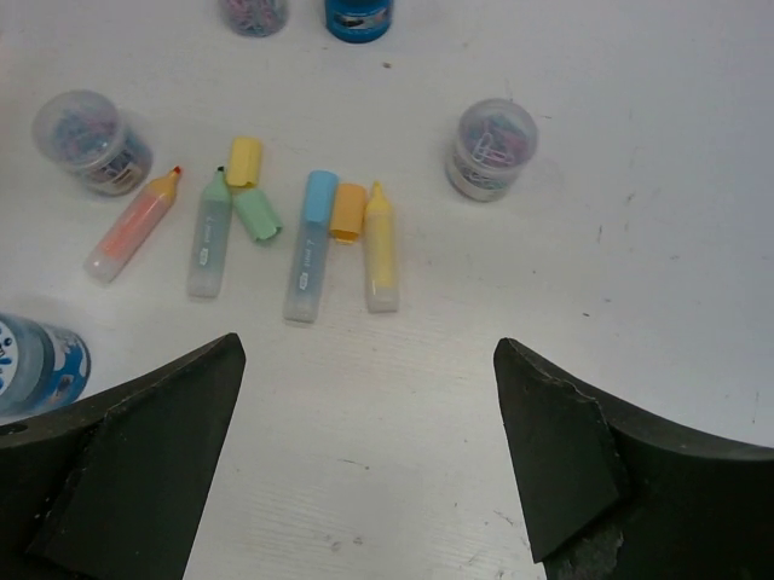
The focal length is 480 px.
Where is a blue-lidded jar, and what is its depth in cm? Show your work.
Location: (356, 21)
Edge pixels: (327, 21), (391, 21)
Size in the image = 391 - 327 = 64 px
Actual size: about 5.5 cm
Distance = focal length * actual size / size in the image = 480 * 5.5 / 64 = 41.2 cm
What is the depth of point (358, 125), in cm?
39.3
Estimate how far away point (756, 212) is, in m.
0.392
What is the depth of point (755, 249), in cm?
38.4
